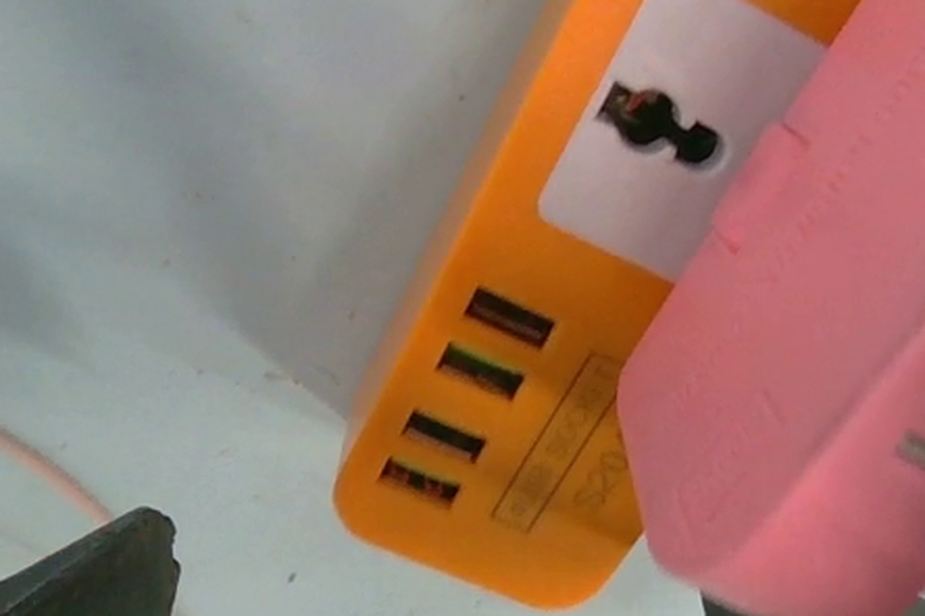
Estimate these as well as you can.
Prompt: The orange power strip at x=698, y=11 would vanish from the frame earliest under a pan in which direction, left or right?
[A] right
[B] left
Response: [B]

Prompt: Starting at the middle of the photo, does the path to the orange power strip at x=698, y=11 head towards or away from the left border?
[A] towards
[B] away from
Response: [B]

